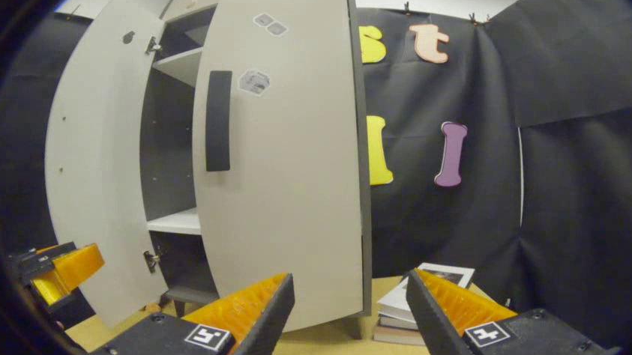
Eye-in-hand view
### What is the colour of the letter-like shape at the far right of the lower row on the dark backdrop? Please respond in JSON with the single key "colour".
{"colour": "purple"}

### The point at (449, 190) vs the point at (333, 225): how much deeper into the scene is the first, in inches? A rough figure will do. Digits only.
18

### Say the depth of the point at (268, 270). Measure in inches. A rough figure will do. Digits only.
13

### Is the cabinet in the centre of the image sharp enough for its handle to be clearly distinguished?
Yes, the cabinet is sufficiently sharp for its handle to be clearly distinguished.

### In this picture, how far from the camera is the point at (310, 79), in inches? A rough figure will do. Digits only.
13

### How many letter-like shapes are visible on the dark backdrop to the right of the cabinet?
Four shapes

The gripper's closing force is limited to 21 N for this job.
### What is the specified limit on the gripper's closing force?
21 N

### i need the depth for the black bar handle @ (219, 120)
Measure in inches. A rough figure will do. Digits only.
12

